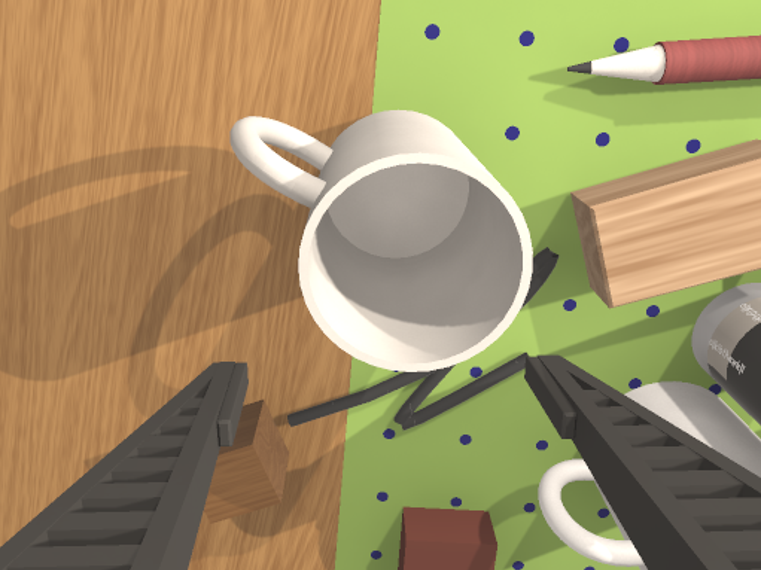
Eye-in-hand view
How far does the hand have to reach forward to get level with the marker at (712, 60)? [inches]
5.7 inches
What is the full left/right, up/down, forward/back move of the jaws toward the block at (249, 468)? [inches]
Left 2.0 inches / down 4.8 inches / forward 5.6 inches
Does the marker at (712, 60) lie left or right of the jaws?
Right
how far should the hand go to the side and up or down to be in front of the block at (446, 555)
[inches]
Right 1.9 inches / down 7.2 inches
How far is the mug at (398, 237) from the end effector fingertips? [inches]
6.7 inches
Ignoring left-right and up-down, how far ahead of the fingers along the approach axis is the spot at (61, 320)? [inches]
7.1 inches
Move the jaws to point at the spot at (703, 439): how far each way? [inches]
Right 5.9 inches / down 3.8 inches
